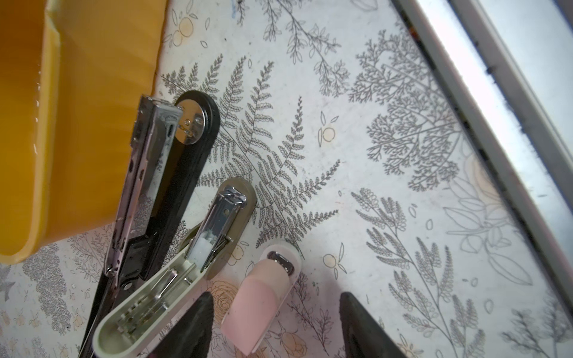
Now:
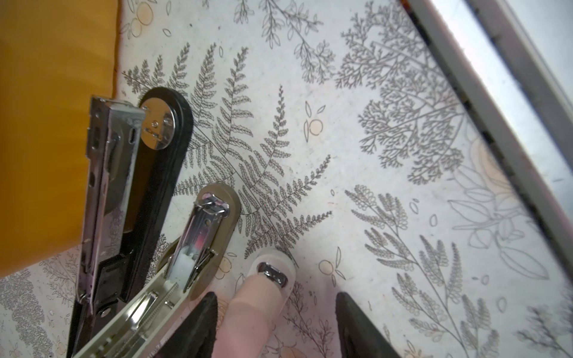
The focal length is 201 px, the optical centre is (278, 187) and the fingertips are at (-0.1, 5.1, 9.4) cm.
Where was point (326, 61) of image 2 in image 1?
[341, 77]
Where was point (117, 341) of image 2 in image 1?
[143, 306]
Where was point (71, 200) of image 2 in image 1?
[108, 182]
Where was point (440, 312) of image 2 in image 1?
[431, 310]
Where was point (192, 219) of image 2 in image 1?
[213, 207]
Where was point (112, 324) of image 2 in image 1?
[140, 291]
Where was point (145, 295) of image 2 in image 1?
[167, 271]
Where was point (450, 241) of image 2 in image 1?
[443, 244]
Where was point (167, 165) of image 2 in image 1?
[194, 158]
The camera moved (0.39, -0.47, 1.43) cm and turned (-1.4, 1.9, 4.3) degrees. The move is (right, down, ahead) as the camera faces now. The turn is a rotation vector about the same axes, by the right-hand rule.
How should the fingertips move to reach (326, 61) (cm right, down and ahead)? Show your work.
Match in image 1: (341, 77)
Lens distortion: small
Corrected for the turn = (341, 77) rotated by (1.4, -1.9, -4.3) degrees = (326, 67)
Disparity in y = 67 − 61 = 6 px, too small to triangulate
Estimated depth ≈ 10.0 cm
Right of the camera ≈ 2.4 cm
Down from the camera ≈ -5.9 cm
Offset = (right, down, depth) − fingertips = (2.4, -5.9, 10.0) − (-0.1, 5.1, 9.4) = (2.5, -11.0, 0.6) cm
Between the fingers? no
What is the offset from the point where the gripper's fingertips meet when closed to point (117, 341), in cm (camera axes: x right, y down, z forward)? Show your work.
Match in image 1: (143, 306)
Lens distortion: small
Corrected for the turn = (143, 306) rotated by (1.4, -1.9, -4.3) degrees = (145, 312)
Disparity in y = 312 − 341 = -29 px
Pixels from centre = 312 − 187 = 125 px
Depth = (focal length × move down − pixels from centre × move ahead) ÷ disparity = (201 × (-0.47) − 125 × 1.43) ÷ (-29) = (-94.47 − 178.75) ÷ (-29) = -273.22 ÷ (-29) = 9.4 cm
Right of the camera ≈ -7.6 cm
Down from the camera ≈ 6.8 cm
Offset = (right, down, depth) − fingertips = (-7.6, 6.8, 9.4) − (-0.1, 5.1, 9.4) = (-7.5, 1.7, 0.0) cm
Between the fingers? no
